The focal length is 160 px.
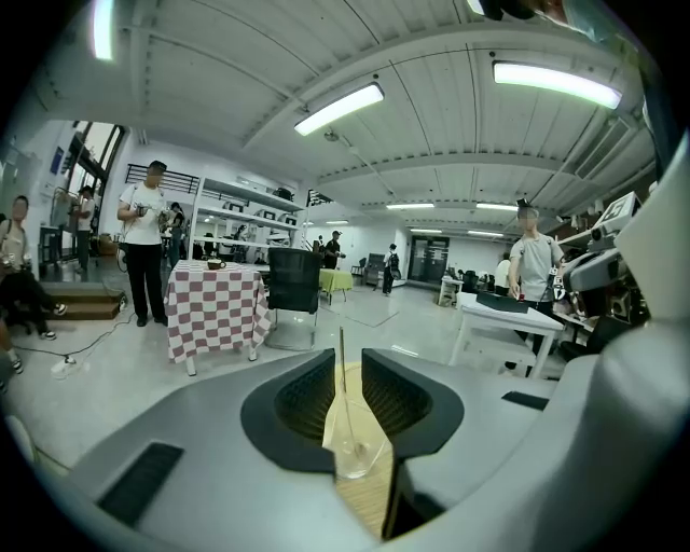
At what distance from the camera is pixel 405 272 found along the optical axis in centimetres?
617.2

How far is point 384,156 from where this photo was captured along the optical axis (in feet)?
8.80

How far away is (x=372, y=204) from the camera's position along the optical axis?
17.224ft

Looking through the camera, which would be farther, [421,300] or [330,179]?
[421,300]

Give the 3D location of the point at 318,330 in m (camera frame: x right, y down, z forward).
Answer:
(-0.364, 0.777, 2.066)

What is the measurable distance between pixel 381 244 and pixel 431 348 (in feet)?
14.14

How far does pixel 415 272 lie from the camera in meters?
6.13

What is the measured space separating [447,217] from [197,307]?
6.56 m

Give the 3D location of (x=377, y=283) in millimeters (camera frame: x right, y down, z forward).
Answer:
(1179, 404, 5913)

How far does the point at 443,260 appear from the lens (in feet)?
18.26

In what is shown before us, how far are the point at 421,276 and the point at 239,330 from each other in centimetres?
622.8

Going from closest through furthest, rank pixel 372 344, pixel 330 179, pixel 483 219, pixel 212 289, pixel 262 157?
pixel 212 289
pixel 372 344
pixel 262 157
pixel 330 179
pixel 483 219

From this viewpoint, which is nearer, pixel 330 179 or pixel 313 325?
pixel 313 325

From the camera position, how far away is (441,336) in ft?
7.28

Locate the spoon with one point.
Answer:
(343, 367)

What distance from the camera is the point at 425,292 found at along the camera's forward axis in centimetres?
646.5

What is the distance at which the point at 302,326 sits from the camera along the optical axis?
2105mm

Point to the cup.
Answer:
(357, 453)

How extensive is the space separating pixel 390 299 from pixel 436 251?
288.6 centimetres
